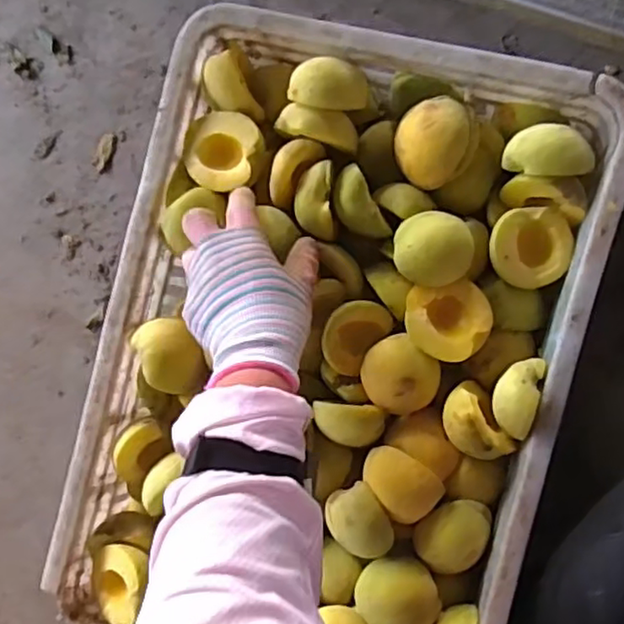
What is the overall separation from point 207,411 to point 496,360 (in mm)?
228

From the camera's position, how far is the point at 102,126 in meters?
0.861

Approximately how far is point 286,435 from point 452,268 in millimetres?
183

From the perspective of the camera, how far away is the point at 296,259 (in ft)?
1.570

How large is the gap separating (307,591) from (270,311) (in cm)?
18.0

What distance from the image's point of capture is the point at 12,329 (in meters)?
0.873

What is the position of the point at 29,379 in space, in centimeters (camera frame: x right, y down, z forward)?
(-36.0, 9.3, 86.4)

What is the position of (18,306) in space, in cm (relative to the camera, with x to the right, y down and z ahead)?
(-37.5, -0.1, 87.3)

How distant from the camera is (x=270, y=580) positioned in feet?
1.072

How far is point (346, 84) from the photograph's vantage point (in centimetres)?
50.0

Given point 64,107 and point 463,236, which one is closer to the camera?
point 463,236

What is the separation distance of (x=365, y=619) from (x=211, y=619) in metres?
0.216

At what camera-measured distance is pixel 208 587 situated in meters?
0.315

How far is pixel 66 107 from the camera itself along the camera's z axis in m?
0.876

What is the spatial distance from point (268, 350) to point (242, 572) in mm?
144

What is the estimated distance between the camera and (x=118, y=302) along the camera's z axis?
53.1cm

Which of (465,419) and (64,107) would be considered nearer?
(465,419)

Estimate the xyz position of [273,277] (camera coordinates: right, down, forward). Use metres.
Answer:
(-0.023, -0.021, 0.445)

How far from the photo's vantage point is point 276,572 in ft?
1.085

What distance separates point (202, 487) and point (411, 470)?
17.8 centimetres
